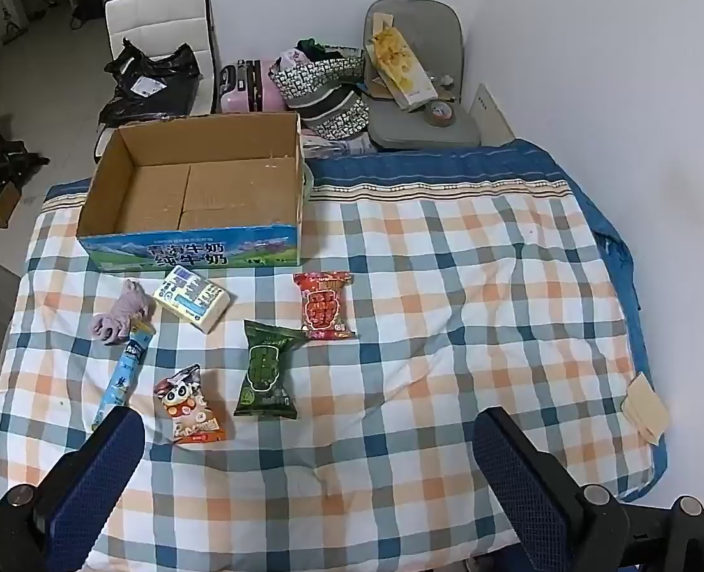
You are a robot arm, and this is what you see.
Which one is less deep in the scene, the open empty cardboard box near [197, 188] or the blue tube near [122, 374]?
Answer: The blue tube is closer to the camera.
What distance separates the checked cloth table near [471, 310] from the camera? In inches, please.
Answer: Roughly 23.3 in from the viewpoint.
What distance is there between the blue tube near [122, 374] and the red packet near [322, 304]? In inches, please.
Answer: Roughly 11.7 in.
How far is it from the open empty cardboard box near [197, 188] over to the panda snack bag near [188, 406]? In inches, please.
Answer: approx 15.5 in
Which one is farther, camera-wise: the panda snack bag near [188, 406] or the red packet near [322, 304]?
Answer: The red packet is deeper.
